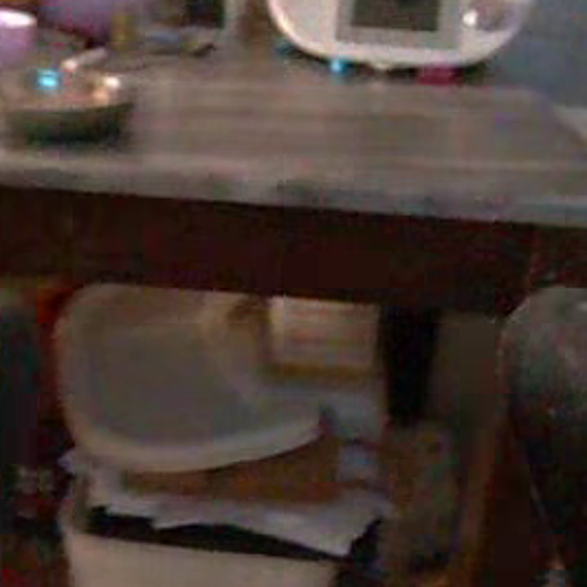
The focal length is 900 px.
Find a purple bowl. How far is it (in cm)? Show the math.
Location: (78, 3)
Edge pixels: (39, 4), (142, 10)
Span in the image = sqrt((142 - 39)^2 + (10 - 4)^2) = 103 px
Real span: about 11.6 cm
Depth = focal length * real span / span in the image = 900 * 11.6 / 103 = 101.4 cm
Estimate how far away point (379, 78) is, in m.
0.88
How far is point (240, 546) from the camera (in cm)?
95.8
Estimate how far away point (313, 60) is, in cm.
95.2
